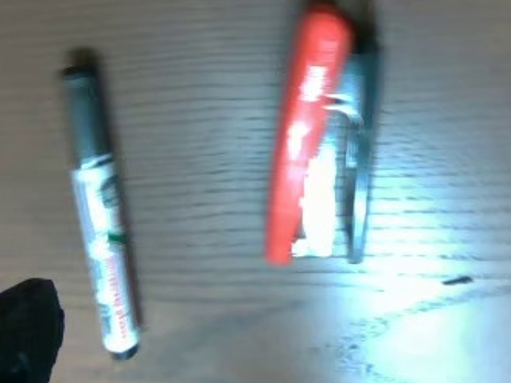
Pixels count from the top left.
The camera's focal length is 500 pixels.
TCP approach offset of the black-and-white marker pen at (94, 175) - 10 centimeters
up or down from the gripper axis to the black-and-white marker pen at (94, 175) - Down
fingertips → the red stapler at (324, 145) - 10 centimeters
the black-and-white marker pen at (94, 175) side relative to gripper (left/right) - Left
